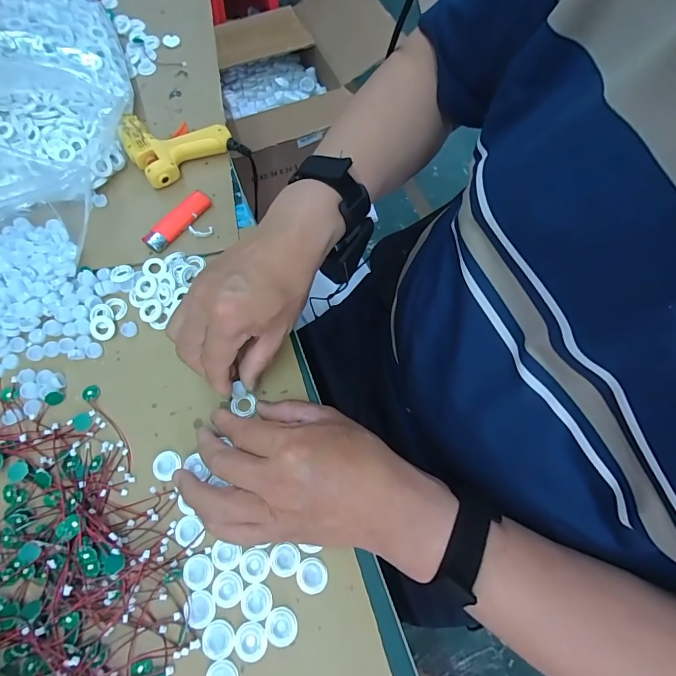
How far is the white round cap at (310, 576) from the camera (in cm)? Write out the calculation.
Edges: (311, 557), (311, 595)
True size ≈ 2.9 cm
Apparent size = 595 - 557 = 38 px
Focal length ≈ 390 px
Depth = focal length · true size / apparent size = 390 · 2.9 / 38 = 29.8 cm
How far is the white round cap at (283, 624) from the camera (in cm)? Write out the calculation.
Edges: (281, 606), (281, 648)
True size ≈ 3.0 cm
Apparent size = 648 - 606 = 42 px
Depth = focal length · true size / apparent size = 390 · 3.0 / 42 = 27.9 cm
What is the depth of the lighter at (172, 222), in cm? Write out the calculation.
Edges: (148, 247), (206, 194)
True size ≈ 8.2 cm
Apparent size = √((206 - 148)² + (247 - 194)²) = 79 px
Depth = focal length · true size / apparent size = 390 · 8.2 / 79 = 40.5 cm
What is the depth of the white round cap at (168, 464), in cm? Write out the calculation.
Edges: (166, 450), (166, 481)
True size ≈ 2.6 cm
Apparent size = 481 - 450 = 31 px
Depth = focal length · true size / apparent size = 390 · 2.6 / 31 = 32.7 cm
